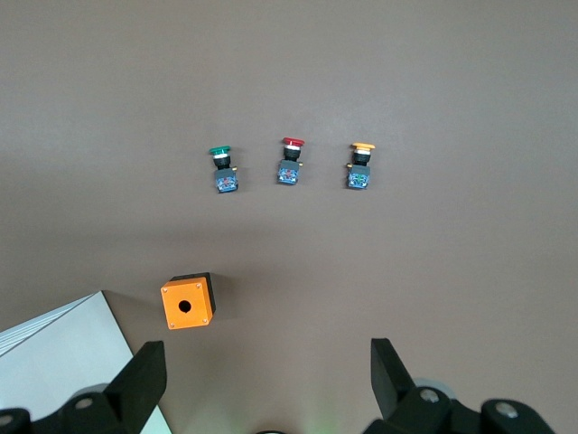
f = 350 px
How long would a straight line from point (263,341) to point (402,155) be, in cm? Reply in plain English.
The distance of point (263,341) from point (402,155) is about 44.1 cm.

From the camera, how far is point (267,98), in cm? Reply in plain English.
Judging by eye, point (267,98) is 61.6 cm from the camera.

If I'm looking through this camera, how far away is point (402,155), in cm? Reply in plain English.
The camera is separated from point (402,155) by 63.1 cm.

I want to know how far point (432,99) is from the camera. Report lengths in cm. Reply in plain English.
The estimated depth of point (432,99) from the camera is 61.5 cm.

